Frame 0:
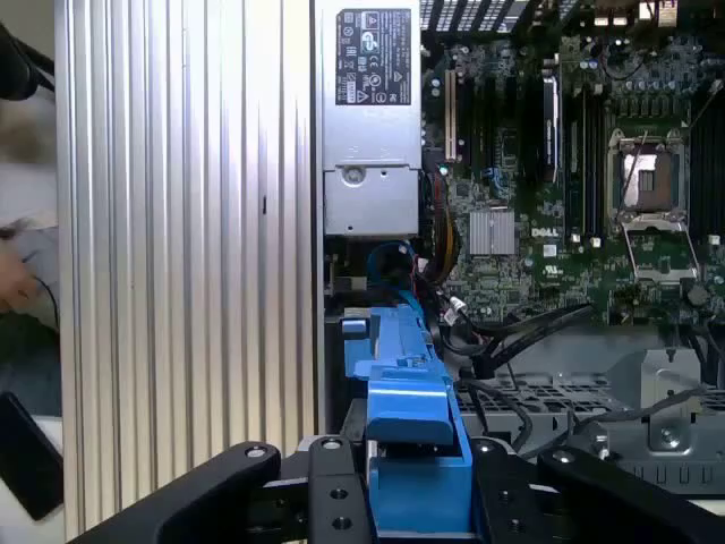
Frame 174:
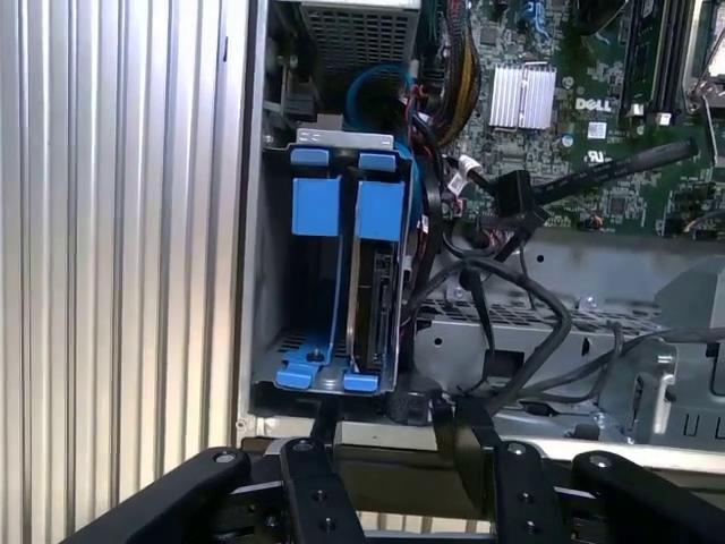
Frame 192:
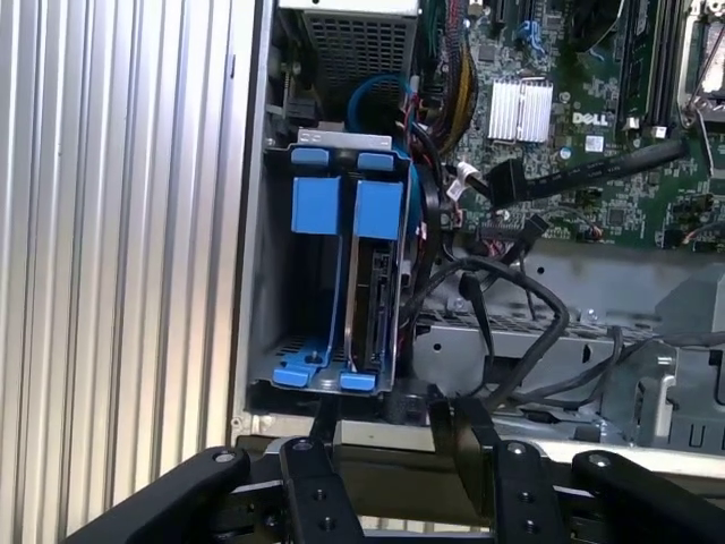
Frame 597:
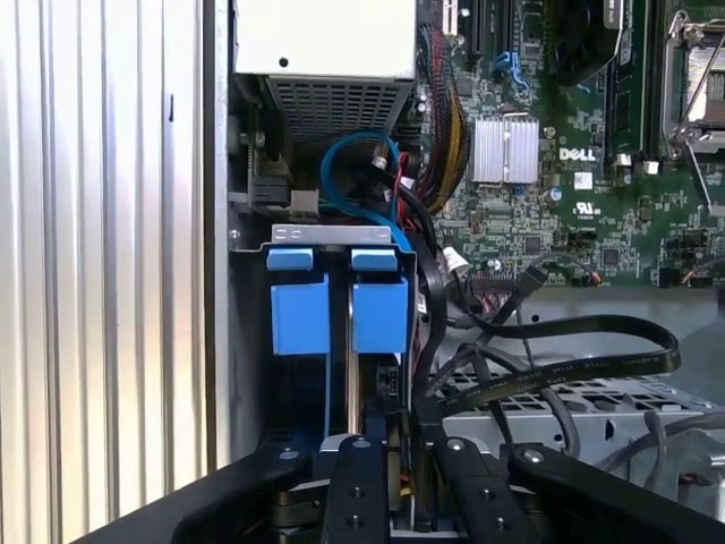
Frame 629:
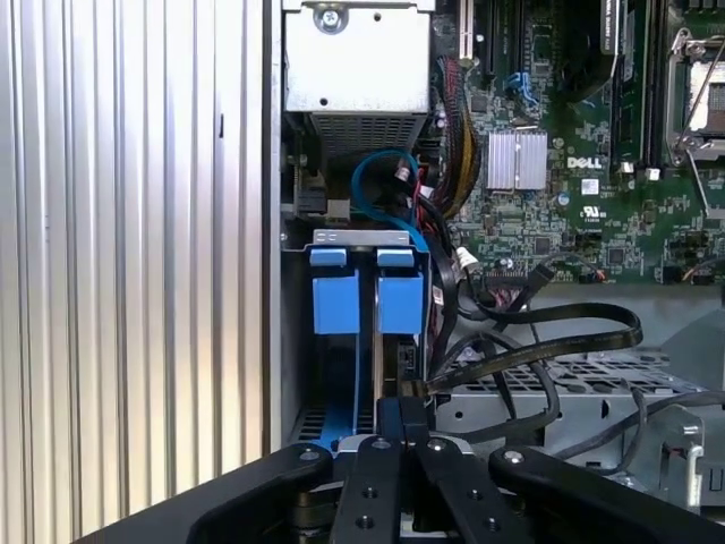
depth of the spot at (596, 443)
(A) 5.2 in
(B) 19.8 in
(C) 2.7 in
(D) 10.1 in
D
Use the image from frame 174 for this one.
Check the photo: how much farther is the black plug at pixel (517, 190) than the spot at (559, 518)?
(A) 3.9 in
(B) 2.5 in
B
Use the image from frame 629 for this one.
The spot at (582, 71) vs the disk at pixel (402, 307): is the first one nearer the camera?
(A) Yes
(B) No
B
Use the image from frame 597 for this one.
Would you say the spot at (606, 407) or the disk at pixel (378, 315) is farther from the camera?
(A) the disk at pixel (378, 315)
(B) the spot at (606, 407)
B
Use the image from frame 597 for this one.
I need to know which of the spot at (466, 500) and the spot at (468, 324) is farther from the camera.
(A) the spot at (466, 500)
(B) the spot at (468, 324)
B
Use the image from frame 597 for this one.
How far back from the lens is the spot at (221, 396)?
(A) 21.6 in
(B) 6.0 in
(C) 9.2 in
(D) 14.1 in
B
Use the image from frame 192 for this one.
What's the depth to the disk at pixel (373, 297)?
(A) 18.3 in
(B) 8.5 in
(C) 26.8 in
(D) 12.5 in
B
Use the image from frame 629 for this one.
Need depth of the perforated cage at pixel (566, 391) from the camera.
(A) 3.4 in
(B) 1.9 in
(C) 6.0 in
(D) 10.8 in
D
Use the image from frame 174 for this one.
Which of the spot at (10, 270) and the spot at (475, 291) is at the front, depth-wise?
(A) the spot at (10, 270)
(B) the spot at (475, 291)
B
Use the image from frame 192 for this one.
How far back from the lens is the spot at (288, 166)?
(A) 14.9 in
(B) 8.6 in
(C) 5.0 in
B
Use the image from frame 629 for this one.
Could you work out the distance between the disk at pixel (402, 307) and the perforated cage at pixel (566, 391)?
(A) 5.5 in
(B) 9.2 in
A
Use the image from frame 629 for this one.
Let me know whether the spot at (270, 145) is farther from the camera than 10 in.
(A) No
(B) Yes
A
